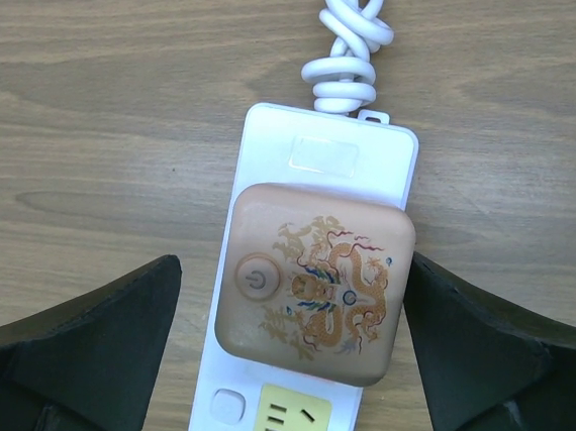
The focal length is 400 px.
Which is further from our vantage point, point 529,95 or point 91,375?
point 529,95

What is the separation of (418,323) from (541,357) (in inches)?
2.63

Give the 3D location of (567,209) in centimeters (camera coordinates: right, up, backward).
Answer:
(13.5, 0.3, -18.6)

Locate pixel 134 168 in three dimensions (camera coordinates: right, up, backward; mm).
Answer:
(-86, 27, -226)

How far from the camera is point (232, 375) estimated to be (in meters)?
0.192

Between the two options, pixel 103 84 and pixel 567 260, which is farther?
pixel 103 84

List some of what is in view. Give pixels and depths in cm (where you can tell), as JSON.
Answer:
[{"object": "coiled white cord", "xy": [347, 36]}, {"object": "tan dragon-printed adapter", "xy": [316, 280], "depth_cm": 12.0}]

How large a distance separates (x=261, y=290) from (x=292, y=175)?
6.1 cm

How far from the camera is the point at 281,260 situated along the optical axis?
0.121m

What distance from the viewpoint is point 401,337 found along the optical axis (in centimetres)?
20.5

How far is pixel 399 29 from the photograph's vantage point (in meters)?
0.194

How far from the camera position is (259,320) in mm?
124

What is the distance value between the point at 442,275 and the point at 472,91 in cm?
11.8

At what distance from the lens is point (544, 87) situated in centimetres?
18.4

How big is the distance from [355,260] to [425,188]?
0.098 m

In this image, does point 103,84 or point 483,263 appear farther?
point 103,84

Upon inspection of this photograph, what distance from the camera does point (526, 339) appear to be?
0.221ft

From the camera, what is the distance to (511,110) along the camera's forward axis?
187 mm
